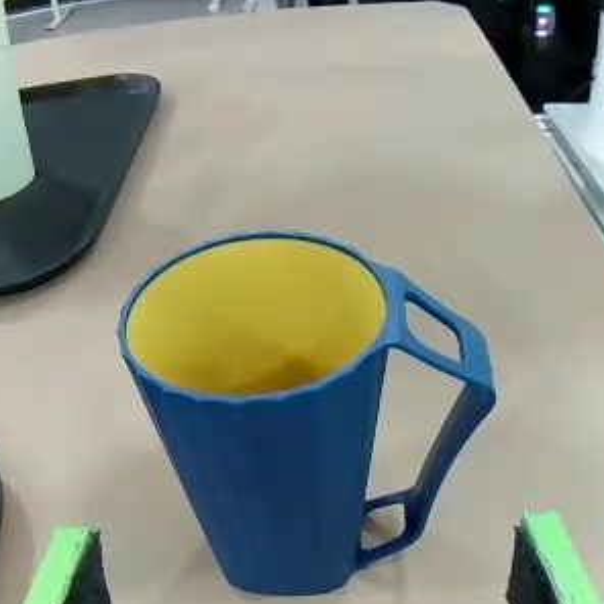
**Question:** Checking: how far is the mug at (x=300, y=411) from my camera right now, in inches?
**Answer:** 7

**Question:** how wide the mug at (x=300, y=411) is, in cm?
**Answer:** 10

